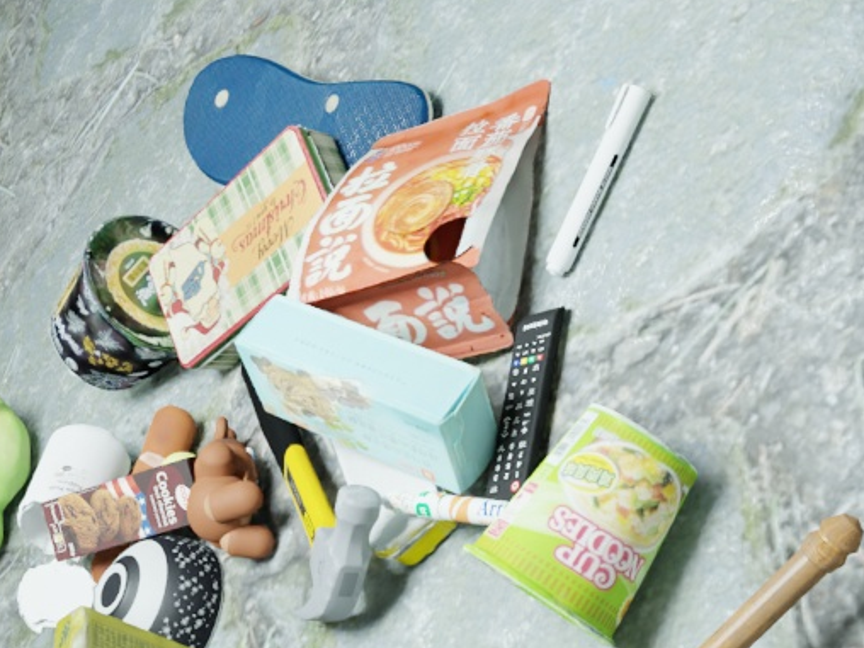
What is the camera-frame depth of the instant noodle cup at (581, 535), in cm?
85.9
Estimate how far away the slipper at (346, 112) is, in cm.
130.8
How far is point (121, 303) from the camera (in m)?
1.32
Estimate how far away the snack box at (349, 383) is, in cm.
101.9
